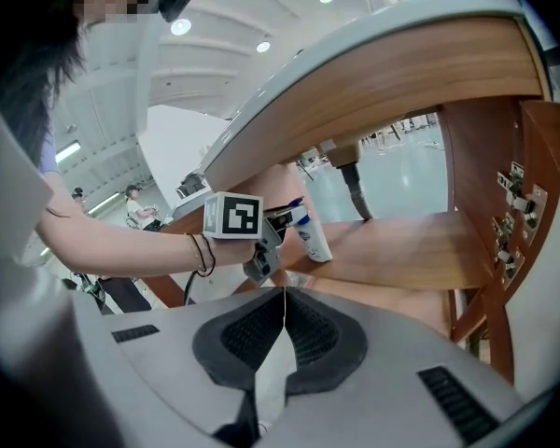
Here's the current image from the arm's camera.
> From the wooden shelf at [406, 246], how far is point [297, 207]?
26.1 cm
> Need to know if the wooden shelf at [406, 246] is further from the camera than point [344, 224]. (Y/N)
N
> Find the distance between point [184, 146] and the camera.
288.4 cm
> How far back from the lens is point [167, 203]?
243.6 cm
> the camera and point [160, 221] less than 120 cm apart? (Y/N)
N
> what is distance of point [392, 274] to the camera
22.0 cm
